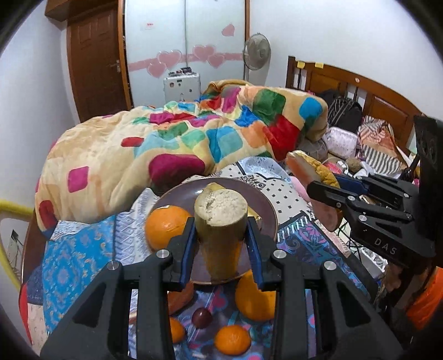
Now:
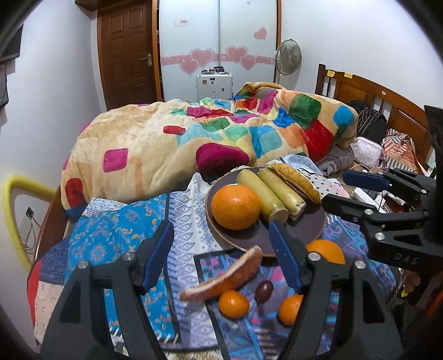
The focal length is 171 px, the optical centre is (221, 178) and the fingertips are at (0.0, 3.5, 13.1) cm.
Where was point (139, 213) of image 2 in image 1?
[91, 237]
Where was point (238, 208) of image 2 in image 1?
[165, 233]
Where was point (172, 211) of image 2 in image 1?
[118, 234]
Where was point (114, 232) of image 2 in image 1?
[72, 256]
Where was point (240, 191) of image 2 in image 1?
[169, 215]
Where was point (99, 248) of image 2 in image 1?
[64, 271]
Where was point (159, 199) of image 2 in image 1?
[107, 222]
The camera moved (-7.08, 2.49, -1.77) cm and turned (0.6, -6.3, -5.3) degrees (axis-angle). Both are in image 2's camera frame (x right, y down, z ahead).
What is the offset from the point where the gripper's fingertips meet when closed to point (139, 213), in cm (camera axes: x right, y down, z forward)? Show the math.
Match in image 1: (91, 237)
Lens distortion: too large to triangulate
Depth by eye ≈ 25.3 cm
Right of the camera ≈ -13.5 cm
Down from the camera ≈ 5.7 cm
From the fingertips = (right, down, depth) - fingertips = (-13.5, 5.7, 25.3) - (0.0, 3.5, 13.1) = (-13.5, 2.2, 12.2) cm
Would the fingertips close on that exact spot? no
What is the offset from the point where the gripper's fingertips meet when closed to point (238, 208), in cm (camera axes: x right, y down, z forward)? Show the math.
Match in image 1: (165, 233)
Lens distortion: too large to triangulate
Depth by eye ≈ 20.7 cm
Right of the camera = (x - centre x) · depth / focal length = (238 - 221) · 20.7 / 171 = 2.1 cm
Down from the camera = (y - centre y) · depth / focal length = (208 - 178) · 20.7 / 171 = 3.6 cm
From the fingertips = (right, down, depth) - fingertips = (2.1, 3.6, 20.7) - (0.0, 3.5, 13.1) = (2.1, 0.1, 7.6) cm
Would the fingertips close on that exact spot? no
